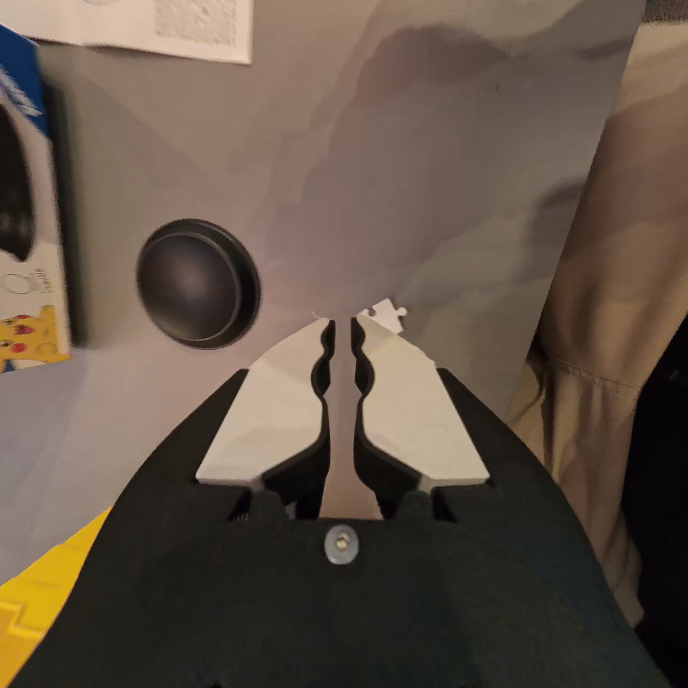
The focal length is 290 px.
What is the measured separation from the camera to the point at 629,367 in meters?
0.195

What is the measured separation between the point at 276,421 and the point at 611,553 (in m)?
0.311

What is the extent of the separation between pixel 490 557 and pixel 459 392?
44 millimetres

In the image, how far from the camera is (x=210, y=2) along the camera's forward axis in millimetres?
163

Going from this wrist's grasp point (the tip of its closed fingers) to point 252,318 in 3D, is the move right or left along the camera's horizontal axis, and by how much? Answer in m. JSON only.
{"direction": "left", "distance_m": 0.066}

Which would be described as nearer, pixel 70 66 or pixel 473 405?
pixel 473 405

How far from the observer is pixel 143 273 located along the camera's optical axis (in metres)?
0.195

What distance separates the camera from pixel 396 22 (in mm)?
158

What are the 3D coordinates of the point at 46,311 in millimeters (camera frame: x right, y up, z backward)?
(-200, 22, -194)

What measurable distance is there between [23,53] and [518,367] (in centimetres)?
34.9

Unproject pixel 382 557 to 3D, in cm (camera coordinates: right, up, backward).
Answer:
(0.6, -3.5, -4.7)

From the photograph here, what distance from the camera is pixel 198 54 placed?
17.0cm

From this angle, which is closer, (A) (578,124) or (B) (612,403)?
(A) (578,124)

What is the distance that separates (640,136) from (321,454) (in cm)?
26.1

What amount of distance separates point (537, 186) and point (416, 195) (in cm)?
7.2

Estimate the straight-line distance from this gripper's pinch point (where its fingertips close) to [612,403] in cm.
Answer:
20.8

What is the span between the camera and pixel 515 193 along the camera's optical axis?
0.575ft

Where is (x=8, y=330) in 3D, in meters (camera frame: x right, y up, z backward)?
(-0.210, 0.008, -0.180)

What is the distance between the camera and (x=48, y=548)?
0.949 ft

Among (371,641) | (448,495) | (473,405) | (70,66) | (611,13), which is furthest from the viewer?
(70,66)

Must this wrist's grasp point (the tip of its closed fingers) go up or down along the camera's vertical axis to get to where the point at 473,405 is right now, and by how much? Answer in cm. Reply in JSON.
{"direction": "down", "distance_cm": 2.7}

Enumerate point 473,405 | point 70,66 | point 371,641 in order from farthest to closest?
1. point 70,66
2. point 473,405
3. point 371,641

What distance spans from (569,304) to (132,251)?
1.057ft

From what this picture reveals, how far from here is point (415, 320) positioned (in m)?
0.201

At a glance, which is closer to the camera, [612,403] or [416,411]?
[416,411]

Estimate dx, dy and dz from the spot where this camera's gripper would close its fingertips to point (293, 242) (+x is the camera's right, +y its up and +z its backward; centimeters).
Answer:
(-3.4, 5.8, -5.1)

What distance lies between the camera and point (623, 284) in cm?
18.8
